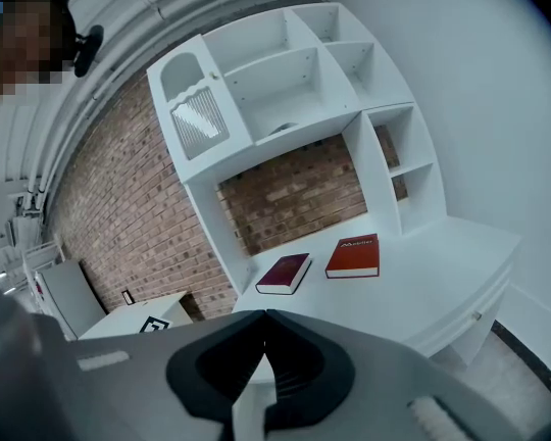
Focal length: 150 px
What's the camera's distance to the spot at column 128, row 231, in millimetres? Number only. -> 890
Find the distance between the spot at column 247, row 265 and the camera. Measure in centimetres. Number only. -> 76.6
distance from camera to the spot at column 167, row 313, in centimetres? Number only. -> 69.4
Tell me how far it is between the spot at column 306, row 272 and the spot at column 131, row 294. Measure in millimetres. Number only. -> 1584
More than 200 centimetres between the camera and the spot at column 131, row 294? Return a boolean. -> false
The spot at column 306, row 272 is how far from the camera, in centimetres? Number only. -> 58.1
